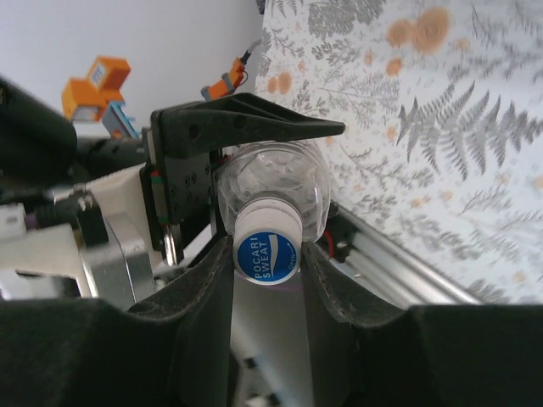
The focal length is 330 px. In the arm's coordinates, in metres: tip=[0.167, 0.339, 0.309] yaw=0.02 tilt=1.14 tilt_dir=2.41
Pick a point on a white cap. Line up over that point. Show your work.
White cap: at (268, 229)
Where the gripper would land: (542, 190)
Gap right in the image ≈ 0.010 m (measured in the arm's xy plane; from this camera angle, the point appears left of the landing spot)
Gap up in the image ≈ 0.011 m (measured in the arm's xy plane; from this camera angle, the point appears below the landing spot)
Image right, in the arm's axes = (cos(yaw), sin(yaw)) = (cos(0.02), sin(0.02)) = (1.000, 0.020)
Image up, in the arm's axes = (-sin(yaw), cos(yaw)) = (-0.020, 1.000)
Move = gap right * image right + gap up * image up = 0.010 * (1.000, 0.020) + 0.011 * (-0.020, 1.000) = (0.010, 0.011) m
New position = tip + move = (0.167, 0.339) + (0.010, 0.011) = (0.177, 0.350) m
Distance to move = sqrt(0.010^2 + 0.011^2) = 0.015 m
Lined up before the move (within 0.02 m)? 0.015 < 0.02, so yes
